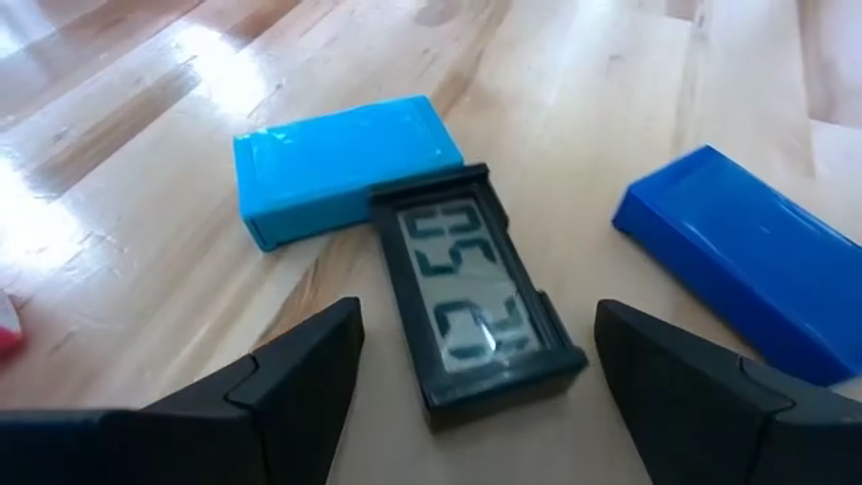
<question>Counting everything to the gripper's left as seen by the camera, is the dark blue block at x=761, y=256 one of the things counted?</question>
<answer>No.</answer>
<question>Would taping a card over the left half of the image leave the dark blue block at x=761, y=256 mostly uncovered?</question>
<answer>Yes.</answer>
